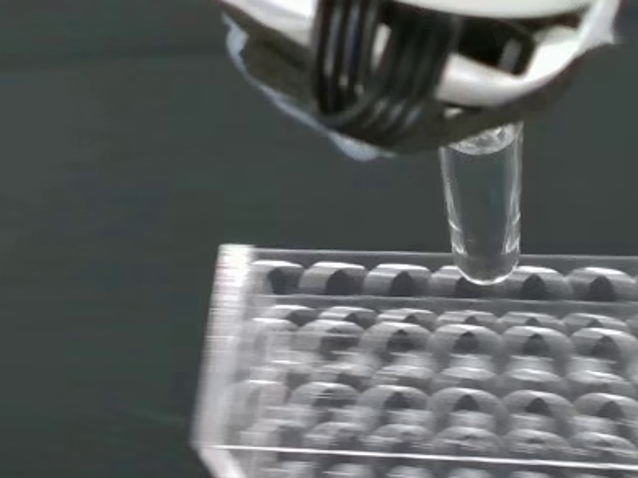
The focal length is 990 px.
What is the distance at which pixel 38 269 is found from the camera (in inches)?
18.78

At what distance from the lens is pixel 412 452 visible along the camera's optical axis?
398 mm

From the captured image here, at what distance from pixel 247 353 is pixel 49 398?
0.11 metres

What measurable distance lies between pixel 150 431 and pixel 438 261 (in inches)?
5.70

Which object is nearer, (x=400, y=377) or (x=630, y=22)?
(x=400, y=377)

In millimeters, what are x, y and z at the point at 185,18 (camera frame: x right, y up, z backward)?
(-72, 120, -554)

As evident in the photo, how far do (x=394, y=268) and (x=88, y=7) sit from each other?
248mm

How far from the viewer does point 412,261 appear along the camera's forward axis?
44.6 centimetres

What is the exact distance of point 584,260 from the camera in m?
0.43

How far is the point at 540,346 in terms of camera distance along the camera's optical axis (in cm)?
41.6

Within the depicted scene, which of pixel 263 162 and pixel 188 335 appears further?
pixel 263 162

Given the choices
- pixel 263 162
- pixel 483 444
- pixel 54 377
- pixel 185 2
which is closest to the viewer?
pixel 483 444

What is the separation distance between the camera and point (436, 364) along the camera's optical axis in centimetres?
41.6

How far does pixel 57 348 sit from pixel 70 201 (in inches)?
3.16

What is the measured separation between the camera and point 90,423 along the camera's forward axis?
16.96 inches

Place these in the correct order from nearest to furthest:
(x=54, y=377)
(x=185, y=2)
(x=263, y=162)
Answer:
(x=54, y=377), (x=263, y=162), (x=185, y=2)

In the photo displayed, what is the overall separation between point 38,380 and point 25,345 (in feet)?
0.07

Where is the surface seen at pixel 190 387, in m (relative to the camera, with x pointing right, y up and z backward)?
(-0.055, -0.064, -0.433)

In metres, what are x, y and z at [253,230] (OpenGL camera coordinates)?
(-0.031, 0.004, -0.473)

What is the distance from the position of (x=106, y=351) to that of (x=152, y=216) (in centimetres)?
7.3

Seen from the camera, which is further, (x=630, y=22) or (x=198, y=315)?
(x=630, y=22)

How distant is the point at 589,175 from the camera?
1.523 ft

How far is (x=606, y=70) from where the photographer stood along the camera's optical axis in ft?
1.63
